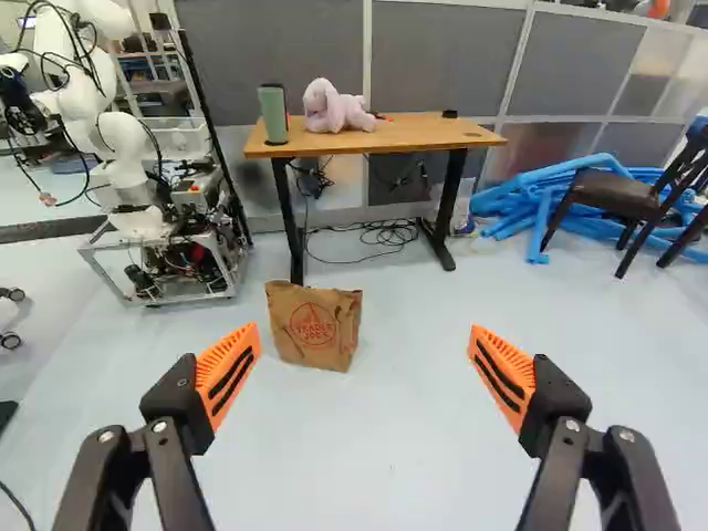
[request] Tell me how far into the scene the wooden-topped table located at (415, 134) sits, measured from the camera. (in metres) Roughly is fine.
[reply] 1.14m
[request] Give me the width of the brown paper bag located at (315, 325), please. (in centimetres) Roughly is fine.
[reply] 34cm
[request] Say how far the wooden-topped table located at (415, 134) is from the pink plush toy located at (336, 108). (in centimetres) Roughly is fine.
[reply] 35cm
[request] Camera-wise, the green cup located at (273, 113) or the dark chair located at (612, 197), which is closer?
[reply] the green cup
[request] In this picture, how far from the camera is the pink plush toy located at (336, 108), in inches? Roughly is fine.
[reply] 42in
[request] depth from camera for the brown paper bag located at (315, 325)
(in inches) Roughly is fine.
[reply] 40in
